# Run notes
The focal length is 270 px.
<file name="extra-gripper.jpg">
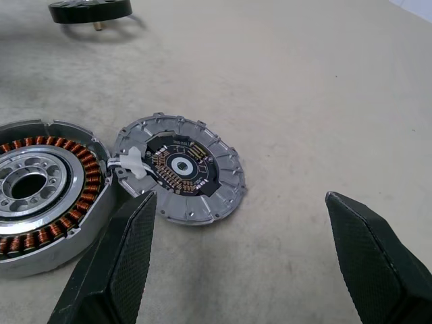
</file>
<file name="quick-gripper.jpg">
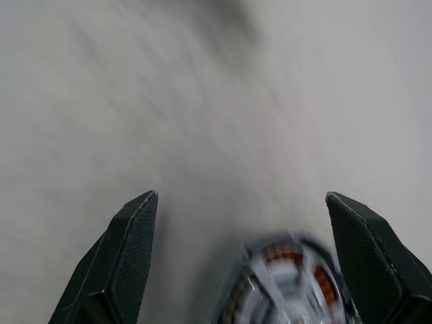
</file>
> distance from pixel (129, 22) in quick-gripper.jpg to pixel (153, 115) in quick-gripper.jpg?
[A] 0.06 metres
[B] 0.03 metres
A
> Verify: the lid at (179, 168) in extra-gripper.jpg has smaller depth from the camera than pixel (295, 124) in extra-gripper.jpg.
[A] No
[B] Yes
B
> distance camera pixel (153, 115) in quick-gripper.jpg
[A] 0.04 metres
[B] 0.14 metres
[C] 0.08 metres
B
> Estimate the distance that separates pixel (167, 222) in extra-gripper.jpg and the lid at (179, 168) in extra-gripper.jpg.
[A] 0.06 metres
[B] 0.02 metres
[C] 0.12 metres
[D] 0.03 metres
D
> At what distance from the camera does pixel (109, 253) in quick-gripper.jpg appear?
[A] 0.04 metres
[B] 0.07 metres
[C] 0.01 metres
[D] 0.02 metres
B
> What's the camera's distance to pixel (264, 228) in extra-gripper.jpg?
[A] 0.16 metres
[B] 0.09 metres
A
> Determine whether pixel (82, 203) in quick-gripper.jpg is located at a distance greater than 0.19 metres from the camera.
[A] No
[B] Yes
A
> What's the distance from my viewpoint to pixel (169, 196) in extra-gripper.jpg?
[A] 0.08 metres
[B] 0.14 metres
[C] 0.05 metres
B
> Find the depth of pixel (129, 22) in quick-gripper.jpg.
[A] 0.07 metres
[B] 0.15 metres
B
